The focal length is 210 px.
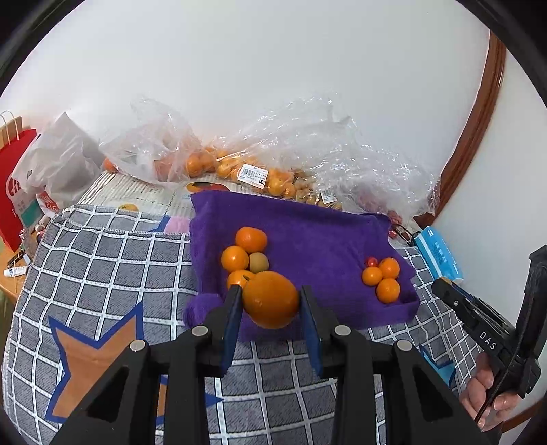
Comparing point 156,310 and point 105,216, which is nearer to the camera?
point 156,310

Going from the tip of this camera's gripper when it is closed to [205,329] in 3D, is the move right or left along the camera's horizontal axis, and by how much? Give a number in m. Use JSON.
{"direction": "left", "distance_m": 0.026}

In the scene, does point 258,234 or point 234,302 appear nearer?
point 234,302

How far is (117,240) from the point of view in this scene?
0.23m

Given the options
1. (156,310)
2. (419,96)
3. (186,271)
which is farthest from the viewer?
(419,96)

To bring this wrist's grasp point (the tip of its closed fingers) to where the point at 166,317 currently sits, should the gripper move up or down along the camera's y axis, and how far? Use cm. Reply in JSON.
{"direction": "down", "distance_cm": 4.6}

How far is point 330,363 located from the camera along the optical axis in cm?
6.5

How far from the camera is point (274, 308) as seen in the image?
0.10 meters

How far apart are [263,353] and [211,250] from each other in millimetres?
129

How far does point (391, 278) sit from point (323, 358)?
29.7 centimetres

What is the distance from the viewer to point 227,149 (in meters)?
0.39

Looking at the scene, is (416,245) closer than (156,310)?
No

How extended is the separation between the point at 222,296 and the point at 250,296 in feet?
0.38

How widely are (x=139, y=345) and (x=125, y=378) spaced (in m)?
0.02

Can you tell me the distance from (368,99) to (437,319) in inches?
19.93

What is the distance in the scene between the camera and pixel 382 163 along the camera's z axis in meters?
0.35

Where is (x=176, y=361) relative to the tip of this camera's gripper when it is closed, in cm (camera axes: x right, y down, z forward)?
(-3.2, 0.8, -7.2)

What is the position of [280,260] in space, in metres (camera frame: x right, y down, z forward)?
(0.014, 0.031, 0.294)

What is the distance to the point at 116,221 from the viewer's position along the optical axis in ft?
0.81

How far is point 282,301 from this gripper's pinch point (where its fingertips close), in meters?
0.03

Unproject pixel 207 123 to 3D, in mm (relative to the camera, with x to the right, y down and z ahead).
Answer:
(-138, -254, 401)

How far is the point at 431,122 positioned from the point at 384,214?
35.3cm

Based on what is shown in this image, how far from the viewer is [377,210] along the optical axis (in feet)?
1.44

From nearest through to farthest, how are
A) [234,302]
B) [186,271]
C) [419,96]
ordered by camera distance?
1. [234,302]
2. [186,271]
3. [419,96]

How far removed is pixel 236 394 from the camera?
0.16 m

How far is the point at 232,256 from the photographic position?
0.779ft

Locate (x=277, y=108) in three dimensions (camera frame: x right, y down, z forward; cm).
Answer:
(1.3, -24.6, 34.5)
